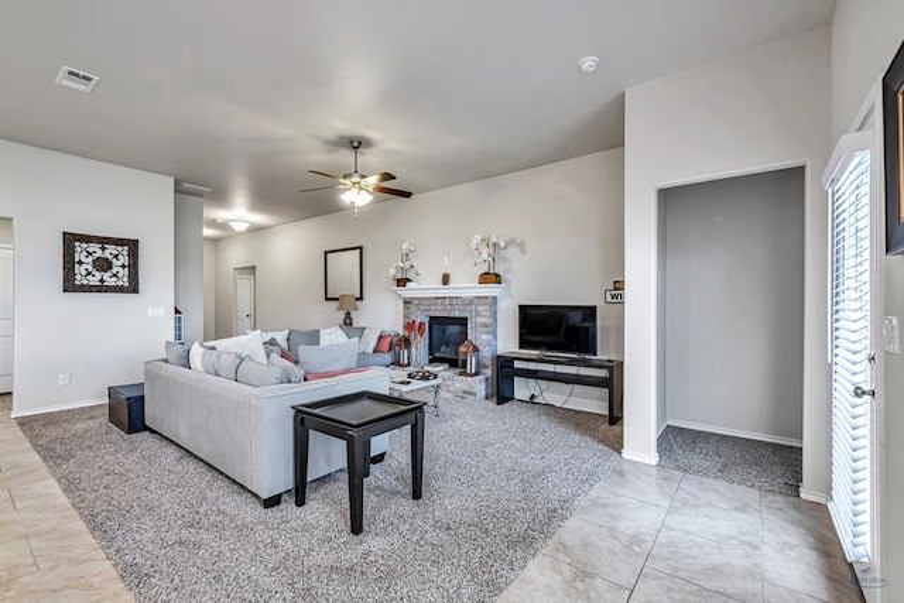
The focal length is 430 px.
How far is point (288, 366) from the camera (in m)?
2.830
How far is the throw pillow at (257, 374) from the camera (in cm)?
276.4
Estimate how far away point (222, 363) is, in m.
3.084
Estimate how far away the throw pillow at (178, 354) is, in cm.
366.6
